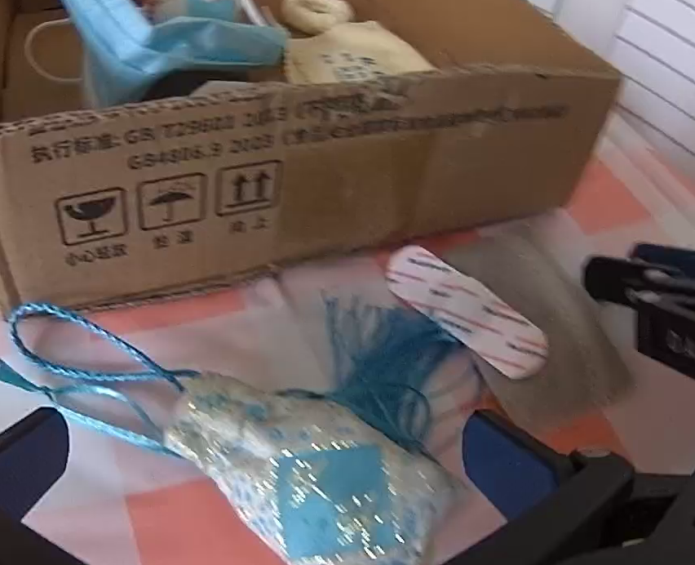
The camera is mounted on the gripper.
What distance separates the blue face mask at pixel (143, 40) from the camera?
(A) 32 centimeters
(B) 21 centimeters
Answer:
B
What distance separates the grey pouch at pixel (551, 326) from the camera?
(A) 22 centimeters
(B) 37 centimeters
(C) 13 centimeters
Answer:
A
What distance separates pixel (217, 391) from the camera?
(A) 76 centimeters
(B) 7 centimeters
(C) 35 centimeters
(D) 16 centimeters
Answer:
D
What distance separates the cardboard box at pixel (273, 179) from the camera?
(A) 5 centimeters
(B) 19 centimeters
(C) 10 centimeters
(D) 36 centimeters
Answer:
B
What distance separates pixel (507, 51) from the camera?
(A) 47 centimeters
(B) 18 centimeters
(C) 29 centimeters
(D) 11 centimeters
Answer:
C
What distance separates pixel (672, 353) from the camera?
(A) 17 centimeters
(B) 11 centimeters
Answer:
A
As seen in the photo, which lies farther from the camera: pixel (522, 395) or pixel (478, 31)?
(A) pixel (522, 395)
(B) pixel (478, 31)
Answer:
B
